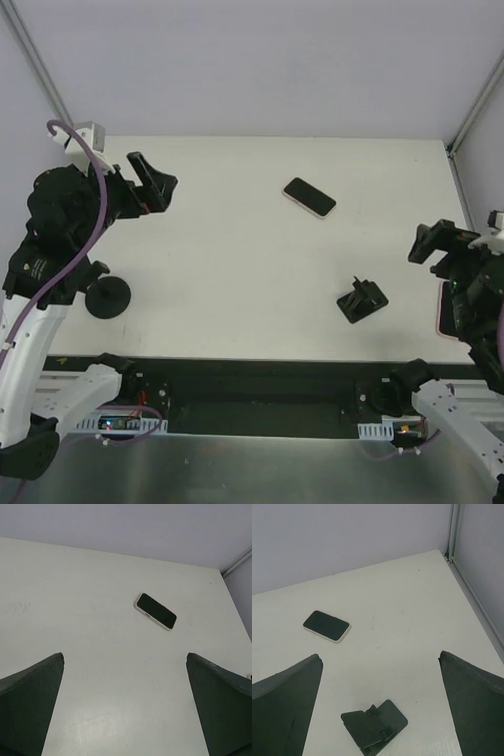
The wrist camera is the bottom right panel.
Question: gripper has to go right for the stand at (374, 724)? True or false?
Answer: False.

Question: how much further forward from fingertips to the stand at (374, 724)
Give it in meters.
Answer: 0.03 m.

